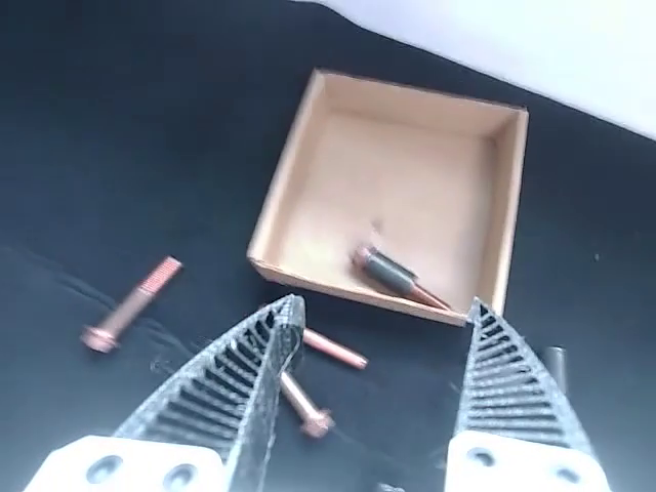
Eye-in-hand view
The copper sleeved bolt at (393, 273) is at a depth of 31 cm.
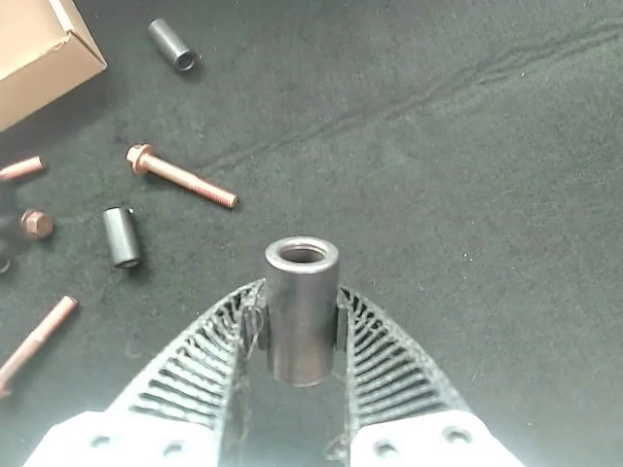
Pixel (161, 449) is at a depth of 7 cm.
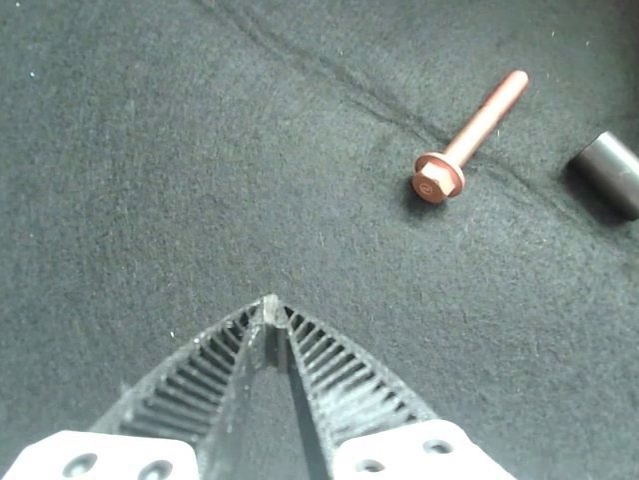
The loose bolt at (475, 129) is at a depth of 17 cm.
